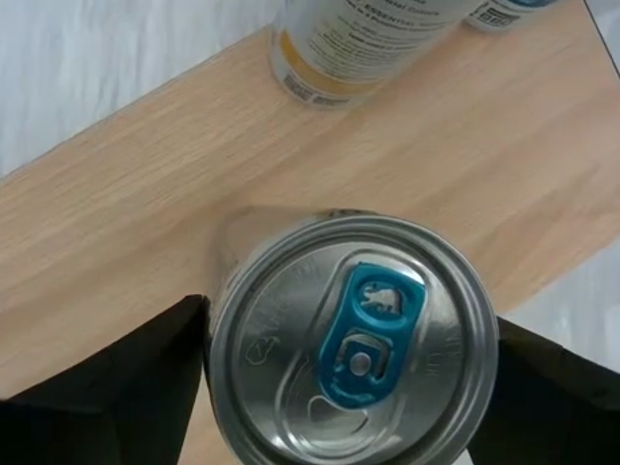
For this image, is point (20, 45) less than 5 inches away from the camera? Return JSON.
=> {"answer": false}
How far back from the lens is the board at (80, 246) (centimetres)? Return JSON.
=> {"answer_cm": 20.2}
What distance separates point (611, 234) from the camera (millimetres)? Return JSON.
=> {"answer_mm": 262}
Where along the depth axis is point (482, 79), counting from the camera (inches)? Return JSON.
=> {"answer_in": 9.5}
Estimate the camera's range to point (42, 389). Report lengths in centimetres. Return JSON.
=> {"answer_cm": 5.8}
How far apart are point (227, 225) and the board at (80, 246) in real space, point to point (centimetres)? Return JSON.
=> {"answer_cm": 7.3}
